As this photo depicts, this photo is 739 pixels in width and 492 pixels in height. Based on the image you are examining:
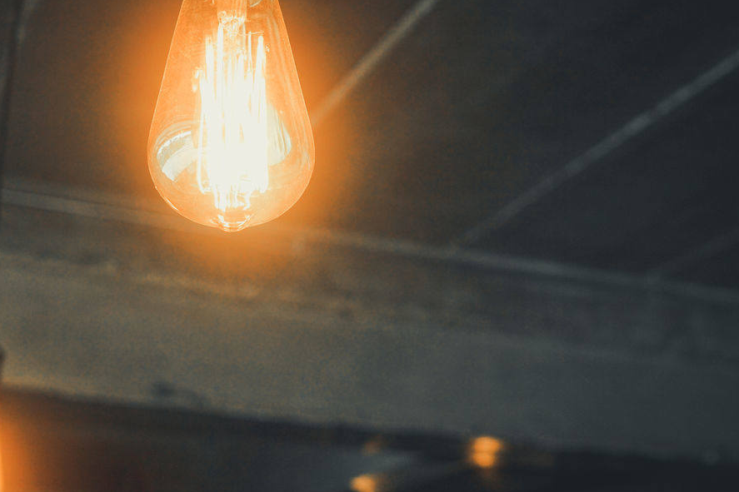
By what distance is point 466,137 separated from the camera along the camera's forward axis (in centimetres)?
328

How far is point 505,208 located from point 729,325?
4.44 ft

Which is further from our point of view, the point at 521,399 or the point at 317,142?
the point at 521,399

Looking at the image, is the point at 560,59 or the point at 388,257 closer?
the point at 560,59

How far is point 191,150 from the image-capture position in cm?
112

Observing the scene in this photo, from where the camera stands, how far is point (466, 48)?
9.25ft

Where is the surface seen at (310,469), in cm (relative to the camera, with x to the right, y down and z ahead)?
(-31, 116, 543)

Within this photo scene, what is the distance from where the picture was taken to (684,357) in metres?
4.40

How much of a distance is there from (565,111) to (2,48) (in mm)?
1606

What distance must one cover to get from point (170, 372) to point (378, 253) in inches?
36.6

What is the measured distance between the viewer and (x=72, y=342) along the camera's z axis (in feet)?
11.3

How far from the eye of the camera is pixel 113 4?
8.61 feet

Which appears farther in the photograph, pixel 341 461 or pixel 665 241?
pixel 341 461

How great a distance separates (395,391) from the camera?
3860 mm

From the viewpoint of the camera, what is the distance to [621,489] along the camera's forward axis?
6329 millimetres

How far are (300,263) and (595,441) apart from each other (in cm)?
136

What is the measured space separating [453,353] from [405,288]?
0.31 meters

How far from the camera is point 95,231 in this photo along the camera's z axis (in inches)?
141

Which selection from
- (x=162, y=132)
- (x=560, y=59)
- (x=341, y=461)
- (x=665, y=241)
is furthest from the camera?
(x=341, y=461)

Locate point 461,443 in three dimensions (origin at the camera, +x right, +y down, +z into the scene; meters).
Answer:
(0.35, 0.75, 4.01)

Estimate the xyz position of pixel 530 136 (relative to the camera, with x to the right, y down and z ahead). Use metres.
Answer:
(0.49, -0.34, 3.30)

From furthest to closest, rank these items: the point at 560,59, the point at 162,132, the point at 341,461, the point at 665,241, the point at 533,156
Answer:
the point at 341,461
the point at 665,241
the point at 533,156
the point at 560,59
the point at 162,132

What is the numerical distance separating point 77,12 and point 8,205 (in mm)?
1072
